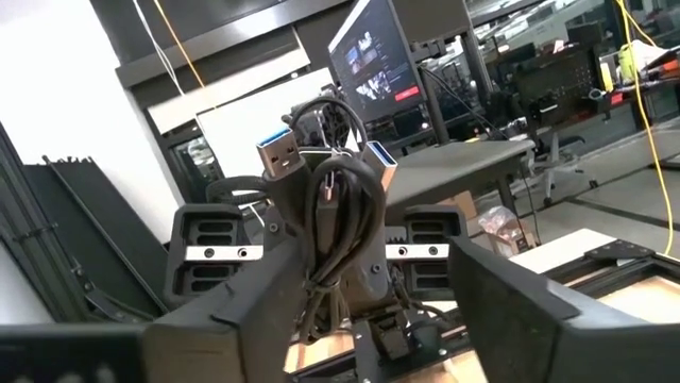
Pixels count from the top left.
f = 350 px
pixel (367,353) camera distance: 49.2 centimeters
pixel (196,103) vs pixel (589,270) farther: pixel (196,103)
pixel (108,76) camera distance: 289.5 centimeters
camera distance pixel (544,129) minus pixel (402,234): 174.1 centimeters
